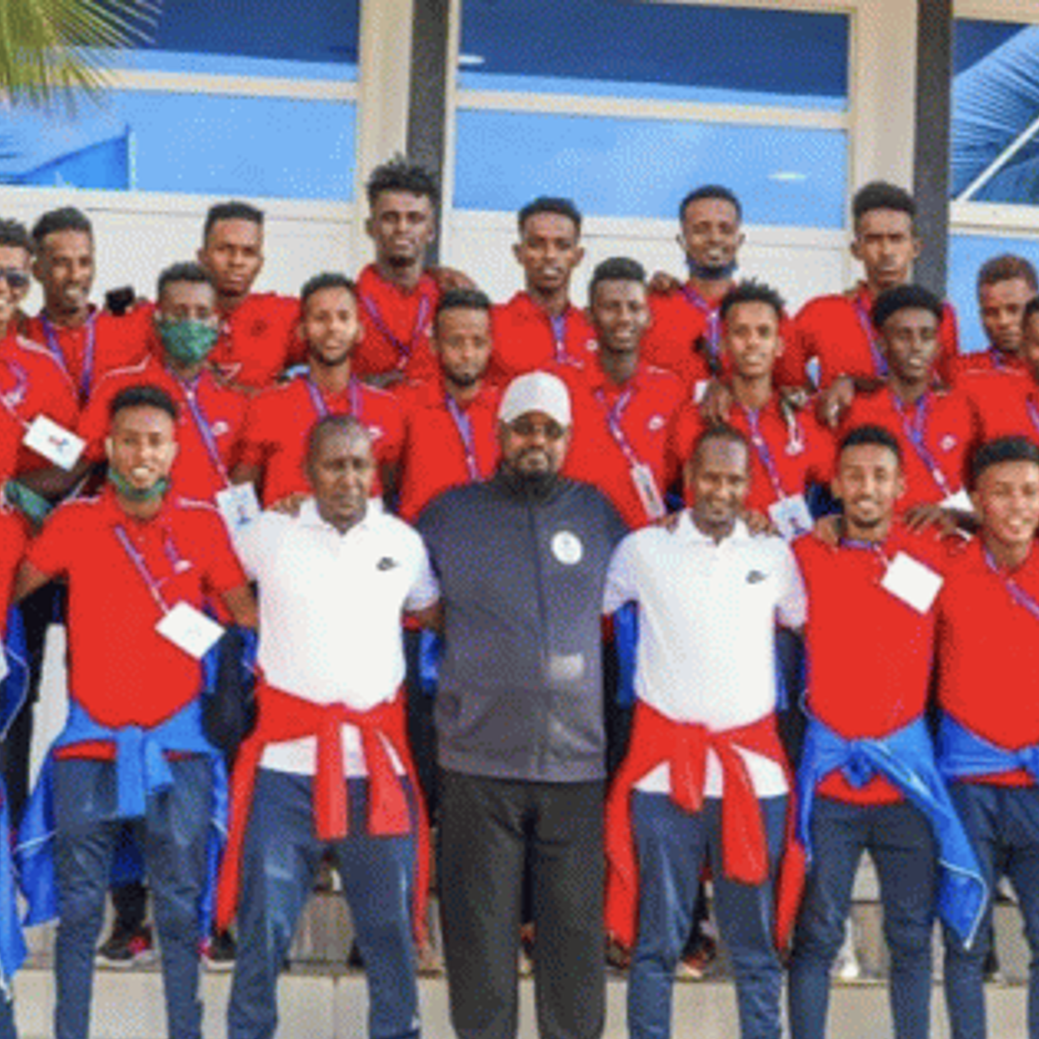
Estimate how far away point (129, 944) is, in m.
8.180
